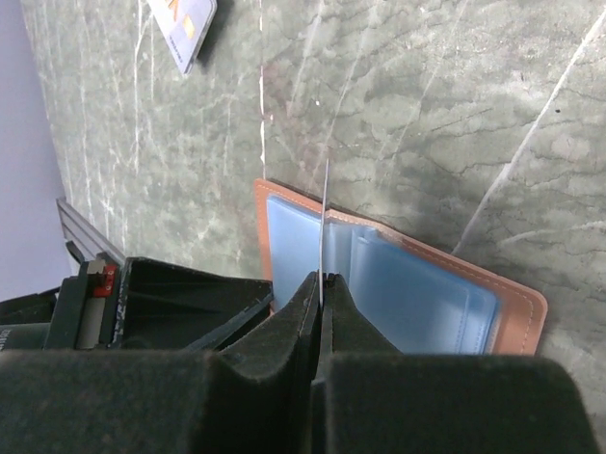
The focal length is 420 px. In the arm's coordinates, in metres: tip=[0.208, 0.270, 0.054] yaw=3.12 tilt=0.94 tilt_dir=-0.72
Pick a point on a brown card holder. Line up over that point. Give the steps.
Brown card holder: pixel (522, 303)
Where the gripper would land: (394, 253)
Error right in the picture ≈ 0.053 m
Error up in the picture ≈ -0.004 m
Picture right, in the arm's axes = (cos(yaw), sin(yaw)) = (cos(3.12), sin(3.12)) = (-1.000, 0.022)
Picture up, in the arm's axes = (-sin(yaw), cos(yaw)) = (-0.022, -1.000)
Move = error right × picture right + error up × picture up = 0.053 × (-1.000, 0.022) + (-0.004) × (-0.022, -1.000) = (-0.053, 0.005) m
Goal = tip + move = (0.208, 0.270) + (-0.053, 0.005) = (0.155, 0.275) m
Length of the move = √((-0.053)² + 0.005²) = 0.053 m
Lined up already (within 0.02 m)? 0.053 ≥ 0.02, so no
